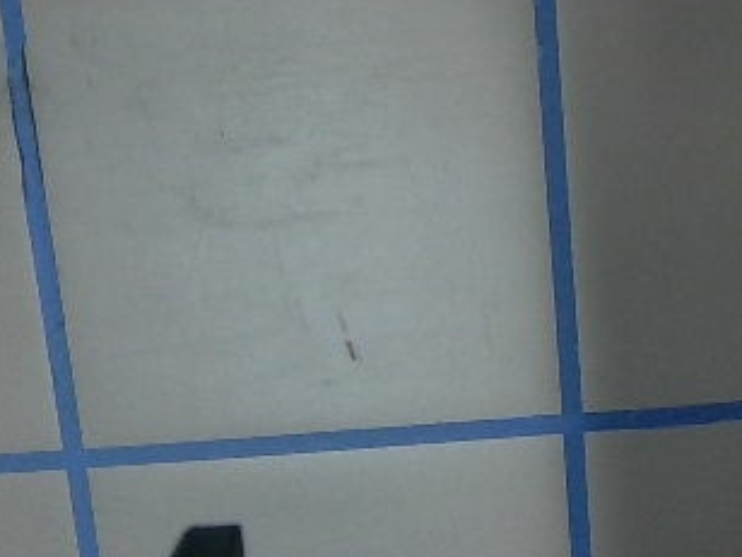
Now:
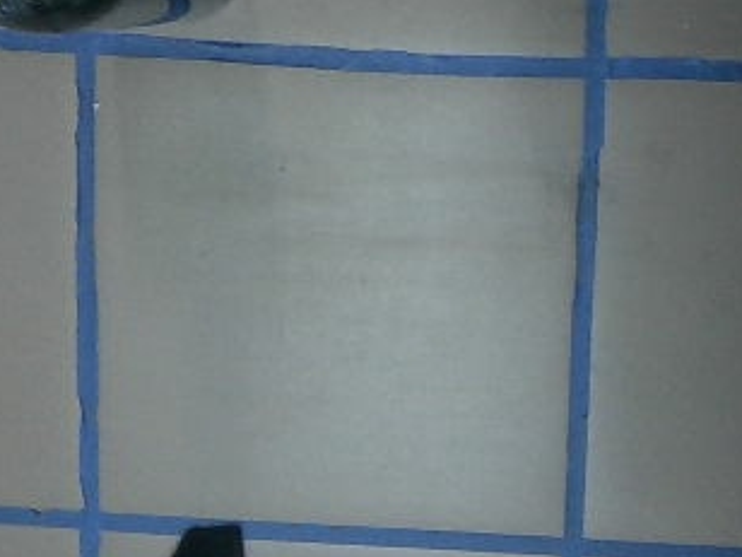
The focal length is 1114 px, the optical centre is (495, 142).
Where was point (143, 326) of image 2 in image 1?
out of view
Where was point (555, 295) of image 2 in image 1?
[7, 204]
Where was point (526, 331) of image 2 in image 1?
out of view
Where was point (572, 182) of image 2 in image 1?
[1, 84]
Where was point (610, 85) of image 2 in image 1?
out of view
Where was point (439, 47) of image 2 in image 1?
out of view
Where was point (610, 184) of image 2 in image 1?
[41, 81]
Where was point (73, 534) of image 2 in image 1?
out of view
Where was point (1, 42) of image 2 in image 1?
out of view
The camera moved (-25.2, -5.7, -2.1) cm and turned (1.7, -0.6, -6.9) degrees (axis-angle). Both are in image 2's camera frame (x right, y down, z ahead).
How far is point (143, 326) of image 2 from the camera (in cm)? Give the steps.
Match in image 1: out of view, so can't triangulate
Depth ≈ 54.3 cm
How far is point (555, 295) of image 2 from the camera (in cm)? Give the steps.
Match in image 1: (7, 204)
Lens distortion: small
Without the rotation = (7, 204) rotated by (-1.7, 0.6, 6.9) degrees = (14, 179)
Shift in x = 14 - 555 = -541 px
Pixels from centre = 14 - 495 = -481 px
Depth = (focal length * move right - pixels from centre * move ahead) / shift = (1114 * (-25.2) - (-481) * (-2.1)) / (-541) = (-28072.8 - 1010.1) / (-541) = -29082.9 / (-541) = 53.8 cm
